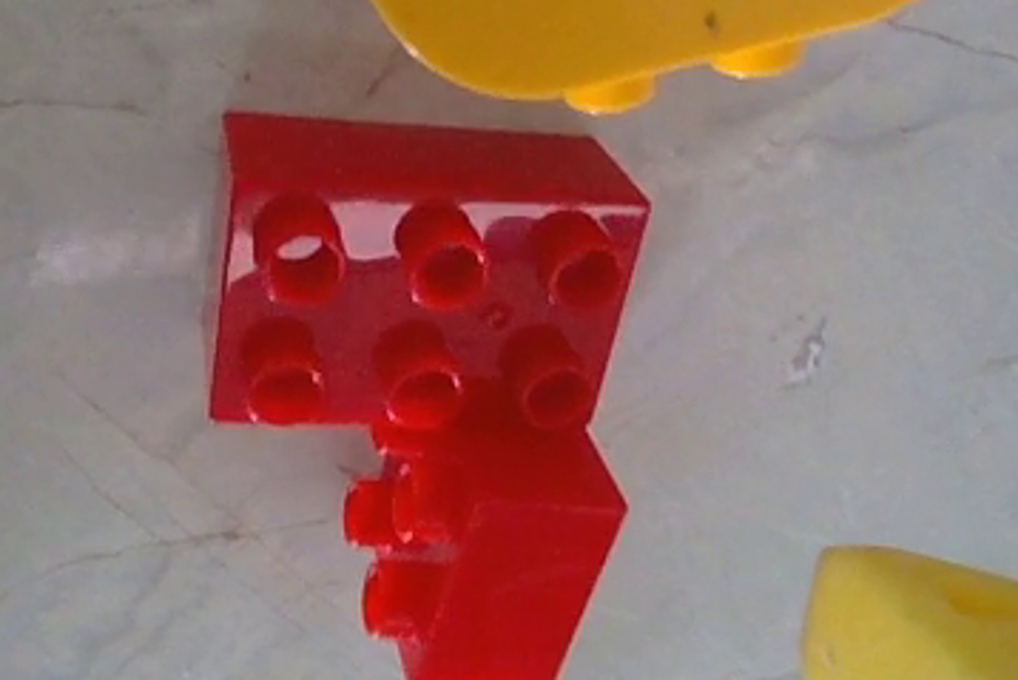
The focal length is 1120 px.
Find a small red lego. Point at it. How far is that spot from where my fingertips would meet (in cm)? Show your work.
Where the fingertips would meet: pixel (394, 605), depth ~ 9.3 cm
Small red lego: pixel (410, 271), depth ~ 12.1 cm
Forward = object depth - fingertip depth = 12.1 - 9.3 = 2.8 cm
Right of the fingertips ~ 0.2 cm
Down from the fingertips ~ -2.6 cm
Distance = sqrt(forward**2 + right**2 + down**2) = sqrt(2.8**2 + 0.2**2 + (-2.6)**2) = 3.8 cm
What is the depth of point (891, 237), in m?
0.160
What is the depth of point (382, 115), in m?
0.137
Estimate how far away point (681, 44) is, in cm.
10.5
